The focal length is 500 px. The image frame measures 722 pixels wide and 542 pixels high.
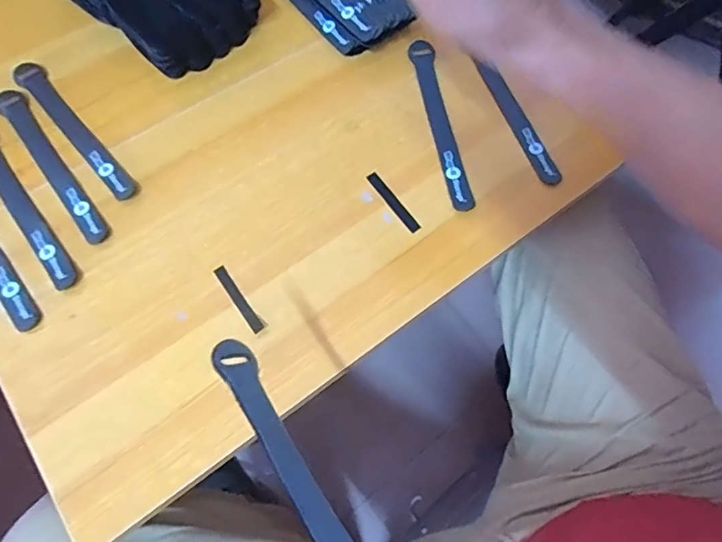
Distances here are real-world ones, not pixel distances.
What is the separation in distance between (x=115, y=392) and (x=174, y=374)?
0.044 meters

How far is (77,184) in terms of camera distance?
478 millimetres

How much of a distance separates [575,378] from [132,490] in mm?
379

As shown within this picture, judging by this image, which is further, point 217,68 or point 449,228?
point 217,68

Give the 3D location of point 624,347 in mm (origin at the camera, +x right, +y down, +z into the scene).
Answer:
(241, 69, 439)

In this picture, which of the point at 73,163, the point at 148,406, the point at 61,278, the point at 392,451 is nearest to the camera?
the point at 148,406

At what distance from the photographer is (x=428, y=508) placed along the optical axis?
0.788 meters

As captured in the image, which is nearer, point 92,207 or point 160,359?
point 160,359

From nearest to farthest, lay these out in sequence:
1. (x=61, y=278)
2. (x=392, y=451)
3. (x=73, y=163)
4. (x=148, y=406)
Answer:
(x=148, y=406), (x=61, y=278), (x=73, y=163), (x=392, y=451)

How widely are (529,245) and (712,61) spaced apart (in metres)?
1.147

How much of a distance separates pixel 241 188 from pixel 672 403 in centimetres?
42.3

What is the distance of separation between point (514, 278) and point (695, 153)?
0.257 metres

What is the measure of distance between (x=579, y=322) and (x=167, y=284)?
0.371m

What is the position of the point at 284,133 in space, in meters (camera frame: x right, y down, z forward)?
(-0.071, -0.130, 0.486)

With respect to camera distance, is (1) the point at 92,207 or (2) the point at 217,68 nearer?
(1) the point at 92,207

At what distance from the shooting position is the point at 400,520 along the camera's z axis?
2.598 ft

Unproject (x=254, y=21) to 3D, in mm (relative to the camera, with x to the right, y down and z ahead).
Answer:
(-106, -253, 525)

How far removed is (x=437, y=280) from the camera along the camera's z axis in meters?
0.419

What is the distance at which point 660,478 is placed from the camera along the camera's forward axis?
1.284 ft

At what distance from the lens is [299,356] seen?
0.400 m

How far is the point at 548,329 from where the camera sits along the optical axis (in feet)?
1.609

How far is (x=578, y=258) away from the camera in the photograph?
1.557 ft

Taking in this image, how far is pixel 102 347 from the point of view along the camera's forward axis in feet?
1.362
